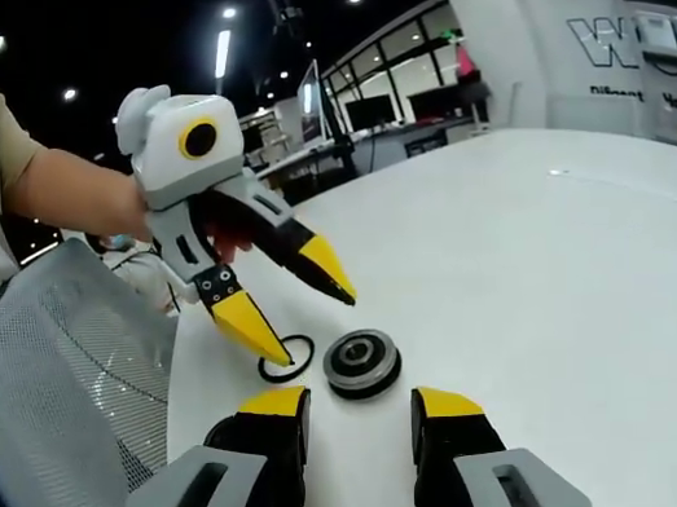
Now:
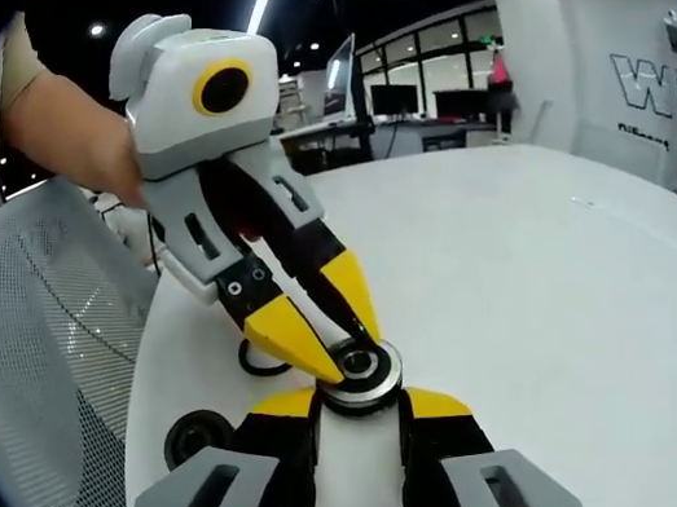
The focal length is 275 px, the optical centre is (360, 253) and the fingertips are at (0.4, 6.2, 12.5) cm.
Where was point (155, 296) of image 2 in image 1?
[177, 334]
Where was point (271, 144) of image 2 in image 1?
[244, 174]
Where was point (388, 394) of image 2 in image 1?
[387, 376]
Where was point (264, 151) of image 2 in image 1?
[242, 180]
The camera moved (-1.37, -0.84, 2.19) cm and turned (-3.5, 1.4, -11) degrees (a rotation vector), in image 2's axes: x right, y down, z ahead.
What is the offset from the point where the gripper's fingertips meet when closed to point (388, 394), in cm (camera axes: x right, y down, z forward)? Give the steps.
In image 1: (387, 376)
Lens distortion: too large to triangulate
Depth ≈ 11.1 cm
Right of the camera ≈ 1.3 cm
Down from the camera ≈ 6.3 cm
From the fingertips = (right, down, depth) − fingertips = (1.3, 6.3, 11.1) − (0.4, 6.2, 12.5) = (0.9, 0.1, -1.4) cm
Between the fingers? yes
